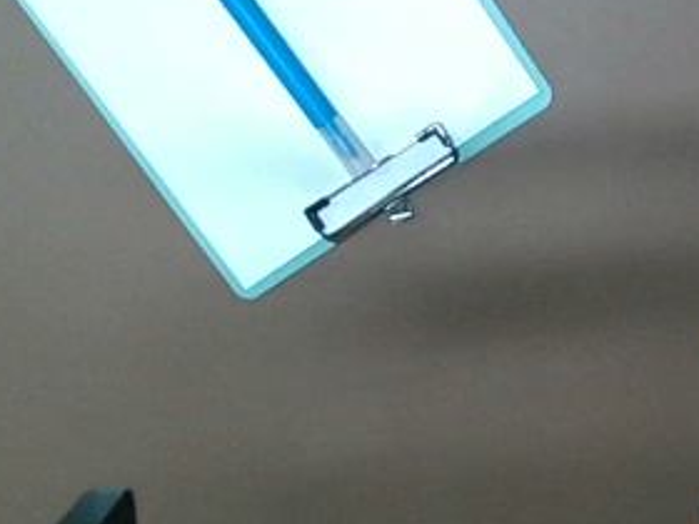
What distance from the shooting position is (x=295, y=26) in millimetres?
544

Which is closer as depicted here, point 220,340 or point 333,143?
point 333,143

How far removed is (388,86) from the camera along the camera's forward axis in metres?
0.55

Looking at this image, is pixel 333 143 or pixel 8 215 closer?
pixel 333 143

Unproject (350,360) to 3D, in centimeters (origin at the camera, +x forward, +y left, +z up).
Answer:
(60.0, -0.3, -5.9)

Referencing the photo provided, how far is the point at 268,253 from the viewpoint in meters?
0.59

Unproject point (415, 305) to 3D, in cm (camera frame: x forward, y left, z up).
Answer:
(58.4, -4.1, -2.6)

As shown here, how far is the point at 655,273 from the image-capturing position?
0.56 metres

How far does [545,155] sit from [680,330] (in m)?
0.13

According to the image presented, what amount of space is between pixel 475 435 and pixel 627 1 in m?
0.28

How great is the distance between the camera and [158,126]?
57.4cm

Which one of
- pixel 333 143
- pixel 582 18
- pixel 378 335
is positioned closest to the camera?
pixel 582 18

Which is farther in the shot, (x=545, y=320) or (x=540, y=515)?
(x=540, y=515)

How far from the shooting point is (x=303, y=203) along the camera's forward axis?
1.883 feet

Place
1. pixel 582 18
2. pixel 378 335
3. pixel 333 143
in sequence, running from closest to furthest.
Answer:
pixel 582 18 → pixel 333 143 → pixel 378 335

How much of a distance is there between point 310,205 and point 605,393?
210 mm

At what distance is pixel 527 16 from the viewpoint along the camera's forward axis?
1.718 feet

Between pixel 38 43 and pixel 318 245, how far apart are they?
0.20 m

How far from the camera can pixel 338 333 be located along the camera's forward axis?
59.6 centimetres

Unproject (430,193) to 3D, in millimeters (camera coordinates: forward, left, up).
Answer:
(562, -48, 40)

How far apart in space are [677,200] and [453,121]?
5.45 inches

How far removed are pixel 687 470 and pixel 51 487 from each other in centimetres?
39.9

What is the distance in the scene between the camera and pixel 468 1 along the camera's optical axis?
1.722 feet
